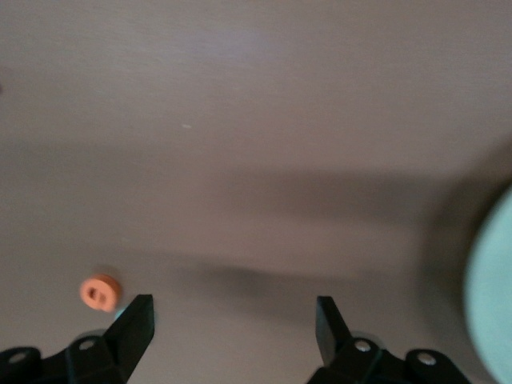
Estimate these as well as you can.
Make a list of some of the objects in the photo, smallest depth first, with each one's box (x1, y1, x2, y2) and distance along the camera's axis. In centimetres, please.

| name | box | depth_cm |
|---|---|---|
| light teal round object | [464, 188, 512, 384] | 18.9 |
| orange plastic button | [80, 274, 122, 312] | 22.4 |

